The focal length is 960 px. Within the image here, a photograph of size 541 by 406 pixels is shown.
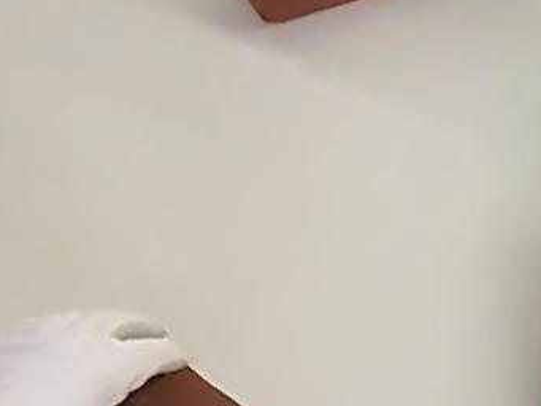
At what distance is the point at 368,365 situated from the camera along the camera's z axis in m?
0.611

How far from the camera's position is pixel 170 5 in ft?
2.452

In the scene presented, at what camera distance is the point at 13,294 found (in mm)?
654

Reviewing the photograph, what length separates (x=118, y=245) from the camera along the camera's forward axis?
0.672 meters

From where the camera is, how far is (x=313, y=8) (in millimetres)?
727

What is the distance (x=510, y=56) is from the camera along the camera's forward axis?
0.727m

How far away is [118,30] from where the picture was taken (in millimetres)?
749

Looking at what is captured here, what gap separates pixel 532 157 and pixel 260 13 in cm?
22.3

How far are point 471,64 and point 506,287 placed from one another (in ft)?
0.596

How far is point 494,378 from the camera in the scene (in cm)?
58.6

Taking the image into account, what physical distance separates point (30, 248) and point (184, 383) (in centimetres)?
22.4

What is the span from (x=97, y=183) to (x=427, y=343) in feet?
0.857

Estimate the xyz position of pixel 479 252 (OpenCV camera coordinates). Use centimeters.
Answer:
(13.5, 3.2, 62.9)

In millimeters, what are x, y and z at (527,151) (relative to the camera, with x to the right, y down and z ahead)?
(177, -36, 670)

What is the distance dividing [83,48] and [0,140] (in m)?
0.098

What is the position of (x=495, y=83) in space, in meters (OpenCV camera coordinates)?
(0.163, -0.087, 0.703)

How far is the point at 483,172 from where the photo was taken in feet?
2.162

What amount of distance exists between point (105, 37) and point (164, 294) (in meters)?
0.219
